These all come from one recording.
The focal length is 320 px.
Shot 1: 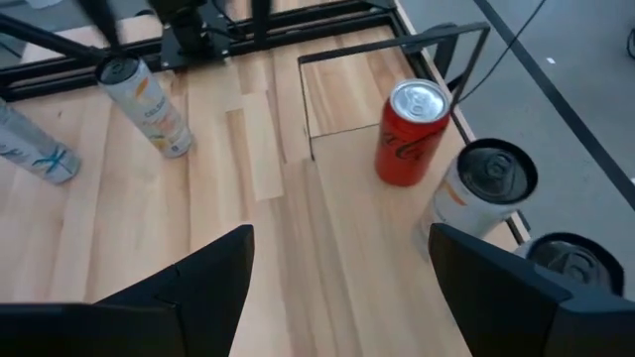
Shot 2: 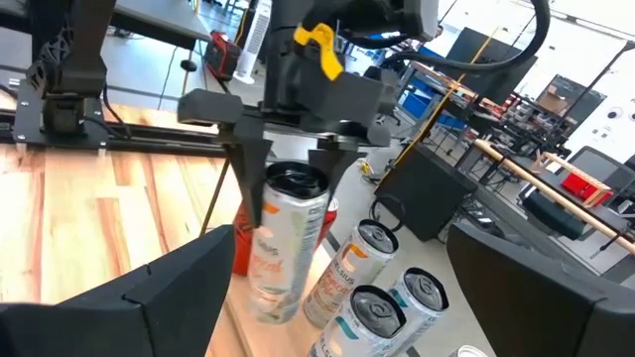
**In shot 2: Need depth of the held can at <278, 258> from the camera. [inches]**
10.6 inches

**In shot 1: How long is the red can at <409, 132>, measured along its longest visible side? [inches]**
5.0 inches

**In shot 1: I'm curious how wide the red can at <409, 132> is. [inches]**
2.5 inches

